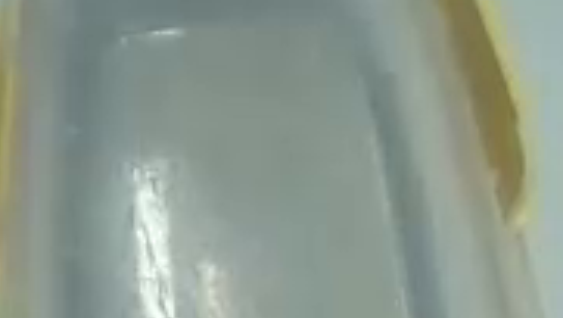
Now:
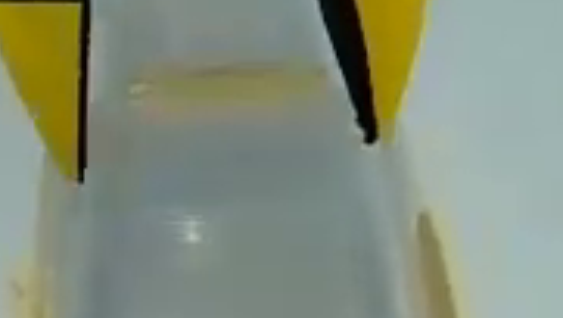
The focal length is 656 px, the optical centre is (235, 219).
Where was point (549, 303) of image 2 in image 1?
out of view
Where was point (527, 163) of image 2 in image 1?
out of view
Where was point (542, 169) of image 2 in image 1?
out of view
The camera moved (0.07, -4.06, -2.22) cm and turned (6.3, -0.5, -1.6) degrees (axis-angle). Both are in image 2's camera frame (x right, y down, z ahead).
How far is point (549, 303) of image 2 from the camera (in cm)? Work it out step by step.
Match in image 1: out of view, so can't triangulate
Depth by eye ≈ 24.2 cm
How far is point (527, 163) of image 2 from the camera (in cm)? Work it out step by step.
Match in image 1: out of view, so can't triangulate
Depth by eye ≈ 27.5 cm
